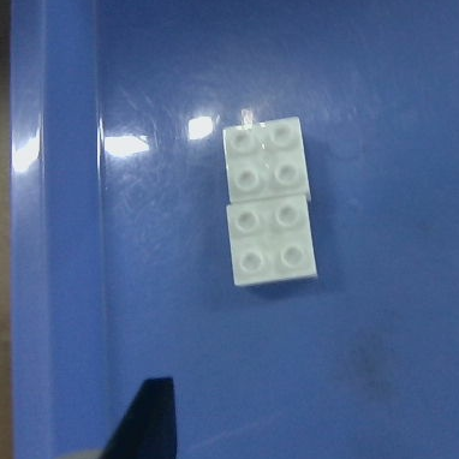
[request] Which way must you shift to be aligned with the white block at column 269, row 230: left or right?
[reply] Left
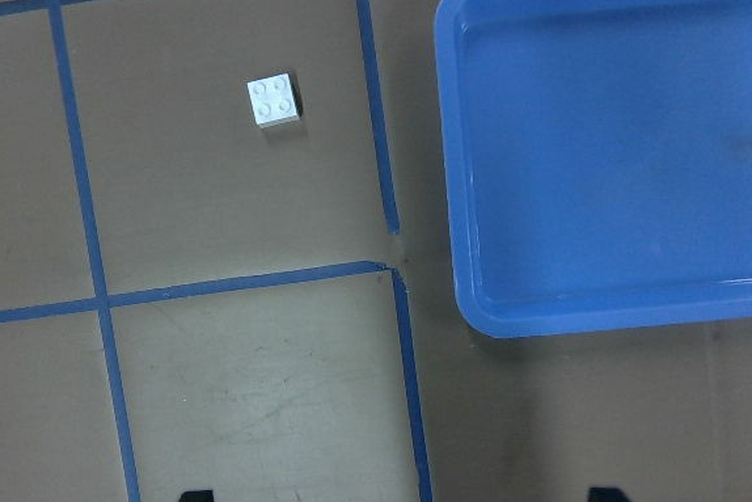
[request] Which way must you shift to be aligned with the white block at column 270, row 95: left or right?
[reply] Left
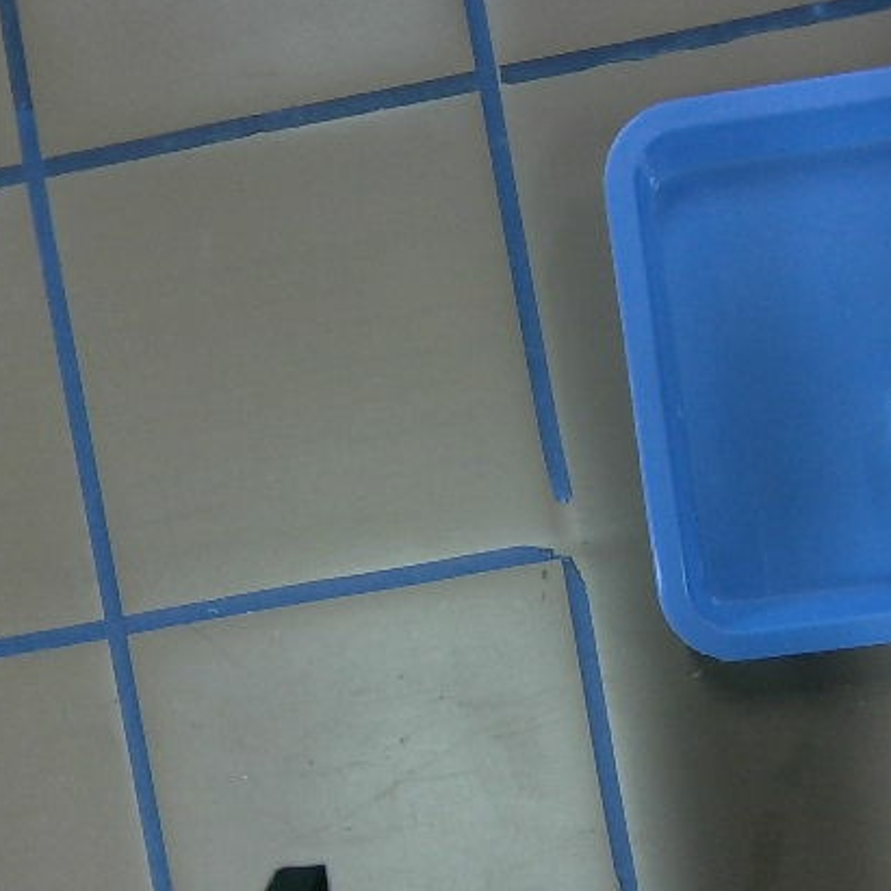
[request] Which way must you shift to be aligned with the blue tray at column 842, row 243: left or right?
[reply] Right
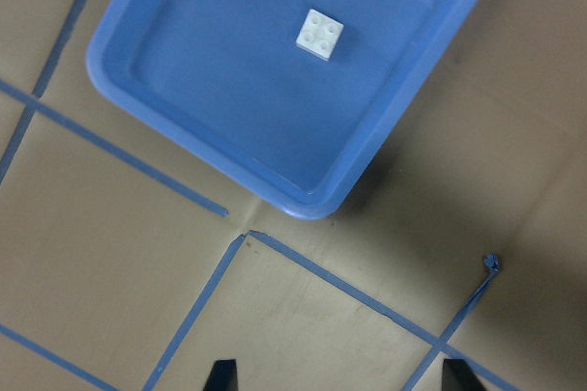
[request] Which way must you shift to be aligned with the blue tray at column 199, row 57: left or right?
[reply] Left
